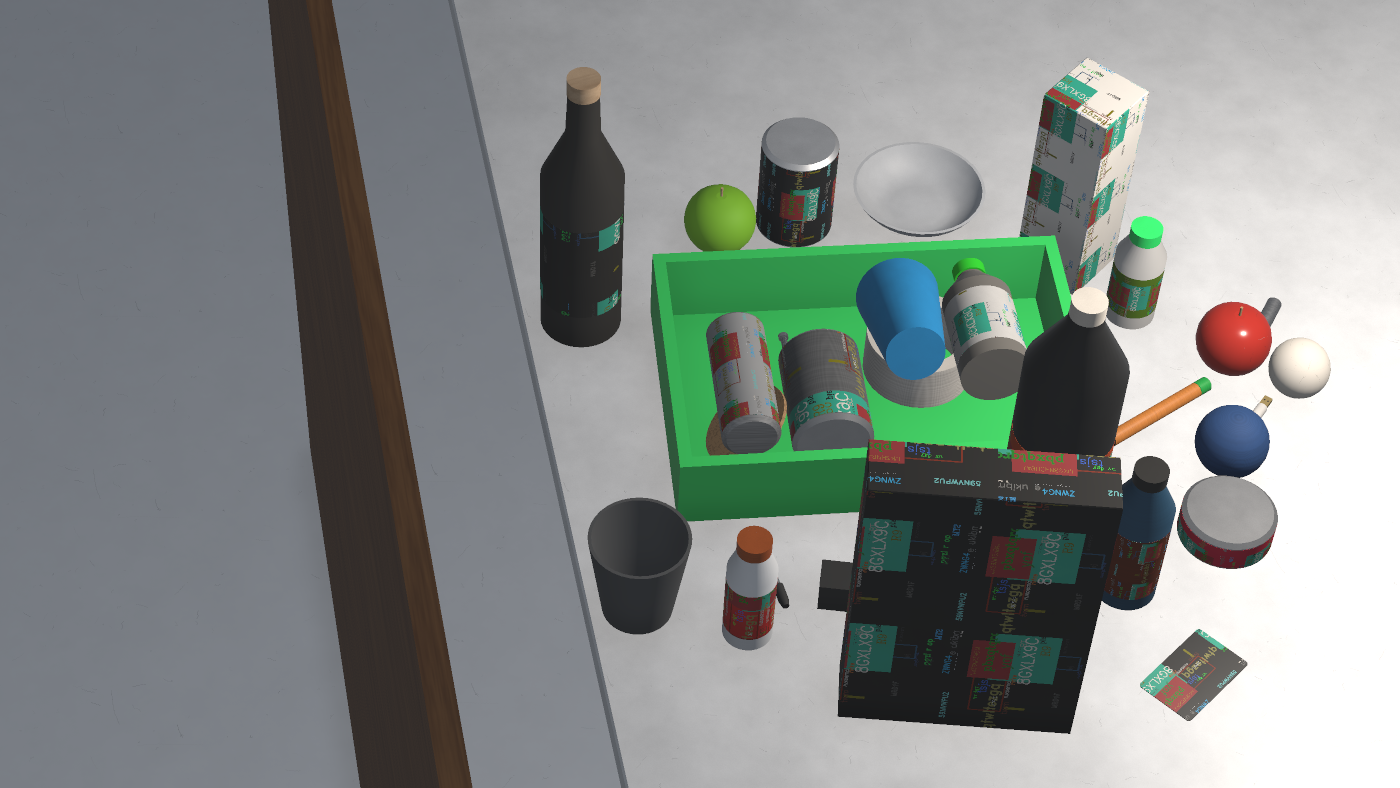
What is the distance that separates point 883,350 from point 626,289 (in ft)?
1.02

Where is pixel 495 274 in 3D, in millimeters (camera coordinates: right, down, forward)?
(-287, -168, 4000)

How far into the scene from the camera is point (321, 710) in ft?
11.46

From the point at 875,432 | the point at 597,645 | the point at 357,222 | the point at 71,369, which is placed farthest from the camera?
the point at 71,369

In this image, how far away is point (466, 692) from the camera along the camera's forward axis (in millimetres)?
3520

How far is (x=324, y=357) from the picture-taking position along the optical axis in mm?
2821

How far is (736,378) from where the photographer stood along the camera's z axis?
251.9cm

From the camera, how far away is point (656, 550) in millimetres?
2453

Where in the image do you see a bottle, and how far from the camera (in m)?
(983, 332), 2.535 m

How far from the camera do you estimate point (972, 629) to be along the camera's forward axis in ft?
7.52

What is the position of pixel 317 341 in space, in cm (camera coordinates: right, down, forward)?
(-39.8, -5.5, 296.6)

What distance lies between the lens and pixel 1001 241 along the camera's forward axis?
2.67m

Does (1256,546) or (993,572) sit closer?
(993,572)

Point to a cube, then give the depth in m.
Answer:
[834, 585], 2.448 m

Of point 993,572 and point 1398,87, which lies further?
point 1398,87

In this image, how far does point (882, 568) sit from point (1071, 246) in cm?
56.9

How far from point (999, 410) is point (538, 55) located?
649mm

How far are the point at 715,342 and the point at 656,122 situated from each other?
391mm

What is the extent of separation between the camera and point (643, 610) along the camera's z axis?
2.41 metres
